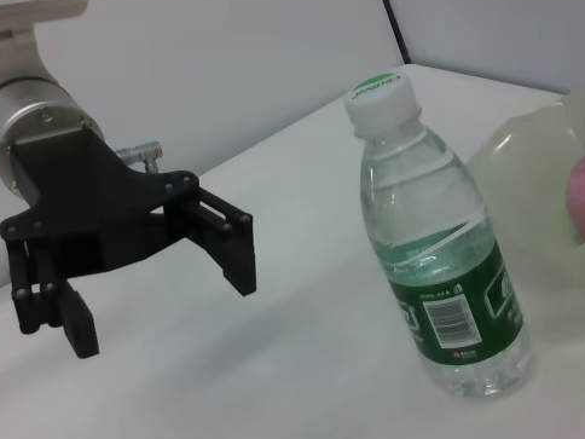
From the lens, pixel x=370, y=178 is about 35.3 cm away.
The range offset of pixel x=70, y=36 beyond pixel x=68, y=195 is 47.5 cm.
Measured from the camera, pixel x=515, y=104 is 69.2 cm away.
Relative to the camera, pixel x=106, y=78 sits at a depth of 82.9 cm.
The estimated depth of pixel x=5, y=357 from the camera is 67.4 cm.
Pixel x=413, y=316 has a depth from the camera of 37.7 cm.
